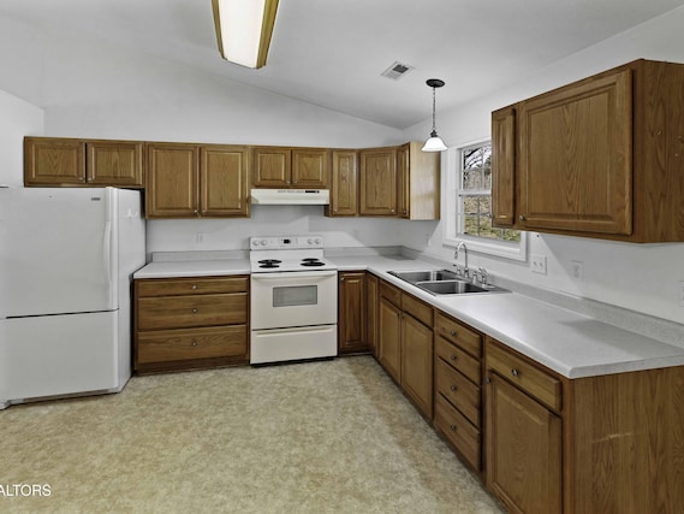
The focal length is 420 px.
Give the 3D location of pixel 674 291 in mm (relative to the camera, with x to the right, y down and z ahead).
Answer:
(1406, 147, 1844)

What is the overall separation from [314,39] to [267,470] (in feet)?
8.97

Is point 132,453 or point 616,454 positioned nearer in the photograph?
point 616,454

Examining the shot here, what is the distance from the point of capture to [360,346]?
417cm

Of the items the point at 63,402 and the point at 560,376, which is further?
the point at 63,402

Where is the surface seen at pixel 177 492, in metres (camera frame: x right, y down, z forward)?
(-0.85, 1.22, 2.16)

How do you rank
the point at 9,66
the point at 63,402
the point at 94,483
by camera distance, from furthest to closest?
the point at 9,66
the point at 63,402
the point at 94,483

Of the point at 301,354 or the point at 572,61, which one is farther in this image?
the point at 301,354

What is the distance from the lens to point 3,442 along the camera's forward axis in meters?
2.58

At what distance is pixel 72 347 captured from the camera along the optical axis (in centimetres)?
316

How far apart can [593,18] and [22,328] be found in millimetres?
4012

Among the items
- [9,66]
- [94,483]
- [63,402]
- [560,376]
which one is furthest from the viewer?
[9,66]

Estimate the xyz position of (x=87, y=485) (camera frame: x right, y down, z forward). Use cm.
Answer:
(-135, 121, 219)

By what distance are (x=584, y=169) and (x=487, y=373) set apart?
1.04m

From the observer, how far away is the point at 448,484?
2270mm

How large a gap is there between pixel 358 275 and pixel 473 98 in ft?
5.94

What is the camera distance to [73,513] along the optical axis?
1.99 metres

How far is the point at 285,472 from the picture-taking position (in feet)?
7.73

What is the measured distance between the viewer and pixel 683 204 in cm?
171

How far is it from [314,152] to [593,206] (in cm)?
288

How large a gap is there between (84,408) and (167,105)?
9.22 ft

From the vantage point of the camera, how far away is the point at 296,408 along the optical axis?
3.10 metres

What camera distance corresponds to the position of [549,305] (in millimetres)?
2512
